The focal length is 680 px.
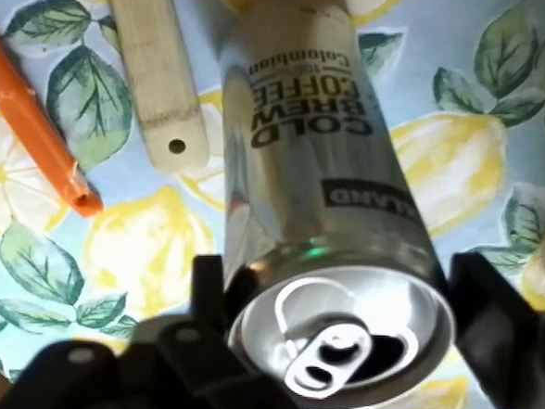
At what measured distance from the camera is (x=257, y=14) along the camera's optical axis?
0.262 meters

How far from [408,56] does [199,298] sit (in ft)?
0.610

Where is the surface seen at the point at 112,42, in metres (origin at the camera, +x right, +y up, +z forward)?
(-0.066, 0.067, 0.275)

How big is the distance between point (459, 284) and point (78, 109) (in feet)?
0.637

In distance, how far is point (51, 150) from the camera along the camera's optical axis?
11.39 inches

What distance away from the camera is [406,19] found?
28.0 cm

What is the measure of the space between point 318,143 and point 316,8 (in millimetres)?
88

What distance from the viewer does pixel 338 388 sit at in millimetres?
174

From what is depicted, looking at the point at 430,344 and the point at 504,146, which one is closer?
the point at 430,344

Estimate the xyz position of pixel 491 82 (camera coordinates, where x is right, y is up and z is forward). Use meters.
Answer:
(0.093, 0.053, 0.301)

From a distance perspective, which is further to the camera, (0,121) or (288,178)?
(0,121)

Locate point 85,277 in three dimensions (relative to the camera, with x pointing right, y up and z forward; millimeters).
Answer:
(-101, -39, 358)

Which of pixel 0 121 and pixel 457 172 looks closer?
pixel 0 121

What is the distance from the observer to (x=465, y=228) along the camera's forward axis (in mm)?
354

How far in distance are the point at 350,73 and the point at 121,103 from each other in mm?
115

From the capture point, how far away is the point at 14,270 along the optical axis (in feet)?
1.152

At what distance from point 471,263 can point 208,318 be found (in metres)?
0.064

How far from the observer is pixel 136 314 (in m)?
0.379

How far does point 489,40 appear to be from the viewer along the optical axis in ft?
0.946

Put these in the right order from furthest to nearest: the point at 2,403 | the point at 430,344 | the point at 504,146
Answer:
1. the point at 504,146
2. the point at 430,344
3. the point at 2,403

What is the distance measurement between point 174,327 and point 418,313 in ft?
0.231

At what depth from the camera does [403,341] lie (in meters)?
0.172

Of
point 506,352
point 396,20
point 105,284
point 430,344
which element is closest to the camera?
point 506,352
